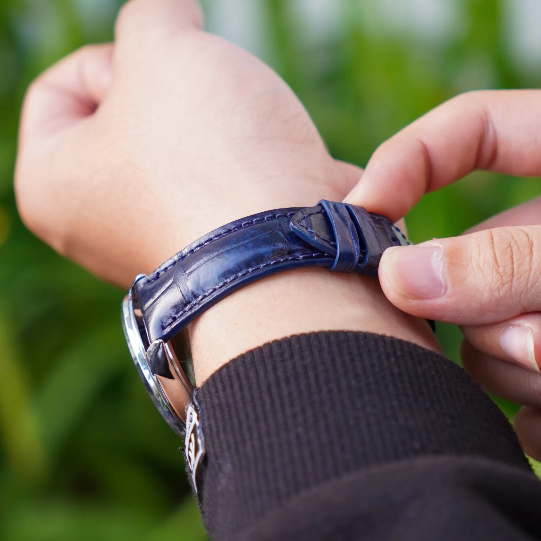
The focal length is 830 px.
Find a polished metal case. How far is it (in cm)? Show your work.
Location: (159, 367)
Opposite edges: (125, 297), (184, 436)
Size in the image = √((184 - 125)² + (436 - 297)²) = 151 px
True size ≈ 4.1 cm
Distance from the camera = focal length · true size / size in the image = 830 · 4.1 / 151 = 22.5 cm
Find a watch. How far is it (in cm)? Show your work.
Location: (232, 271)
Opposite edges: (131, 349), (360, 206)
Size in the image = √((360 - 131)² + (349 - 206)²) = 270 px
True size ≈ 7.1 cm
Distance from the camera = focal length · true size / size in the image = 830 · 7.1 / 270 = 21.8 cm
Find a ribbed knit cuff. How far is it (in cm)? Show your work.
Location: (332, 418)
Opposite edges: (205, 442), (484, 393)
Size in the image = √((484 - 205)² + (442 - 393)²) = 283 px
True size ≈ 6.4 cm
Distance from the camera = focal length · true size / size in the image = 830 · 6.4 / 283 = 18.8 cm
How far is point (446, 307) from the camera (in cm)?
22.1
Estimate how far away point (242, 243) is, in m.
0.215
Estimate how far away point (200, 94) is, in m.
0.270
